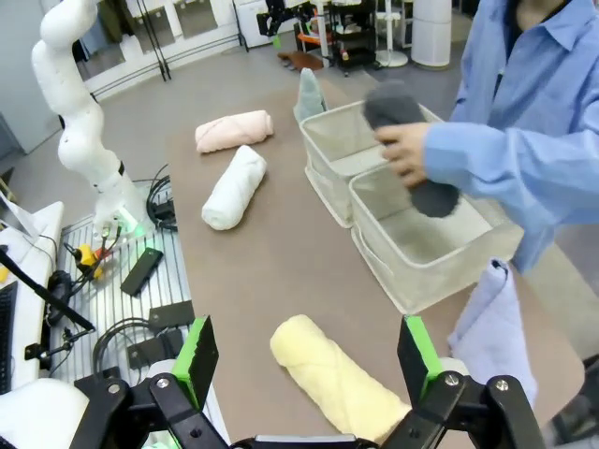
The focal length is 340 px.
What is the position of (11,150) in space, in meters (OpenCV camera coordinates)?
(-4.192, -1.187, 3.547)

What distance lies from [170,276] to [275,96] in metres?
0.674

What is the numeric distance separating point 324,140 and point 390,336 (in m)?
0.464

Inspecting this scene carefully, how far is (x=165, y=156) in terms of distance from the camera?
2439mm

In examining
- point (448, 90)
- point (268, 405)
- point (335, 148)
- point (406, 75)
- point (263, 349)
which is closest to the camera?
point (268, 405)

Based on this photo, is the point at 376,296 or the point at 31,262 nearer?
the point at 376,296

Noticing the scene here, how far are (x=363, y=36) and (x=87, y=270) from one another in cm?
300.5

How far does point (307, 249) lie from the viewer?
0.672 meters

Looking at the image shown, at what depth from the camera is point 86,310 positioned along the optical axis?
2.695 ft

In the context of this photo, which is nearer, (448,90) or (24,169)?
(448,90)

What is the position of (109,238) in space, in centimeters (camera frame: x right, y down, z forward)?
(-57.7, 1.9, 92.3)

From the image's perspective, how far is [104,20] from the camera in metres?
2.766

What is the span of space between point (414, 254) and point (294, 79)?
2.762m

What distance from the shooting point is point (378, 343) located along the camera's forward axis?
53.1 centimetres

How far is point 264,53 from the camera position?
11.510ft

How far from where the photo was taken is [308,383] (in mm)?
449

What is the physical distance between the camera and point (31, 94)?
2.809m

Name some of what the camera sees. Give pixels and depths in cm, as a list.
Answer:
- yellow terry towel roll [337,379]: 43.1 cm
- lavender-blue terry towel cone [492,326]: 39.2 cm
